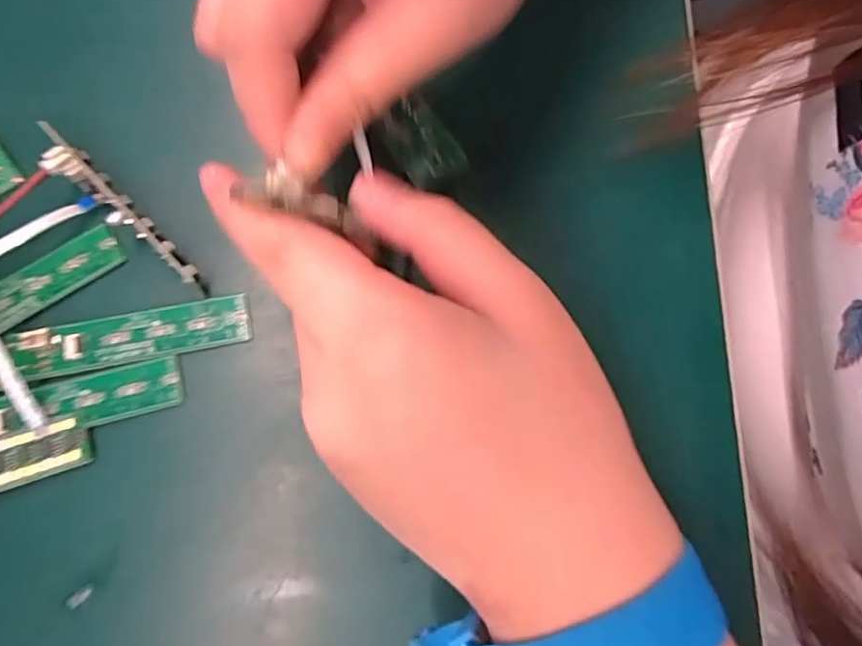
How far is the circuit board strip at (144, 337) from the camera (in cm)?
21.7
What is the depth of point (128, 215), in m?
0.219
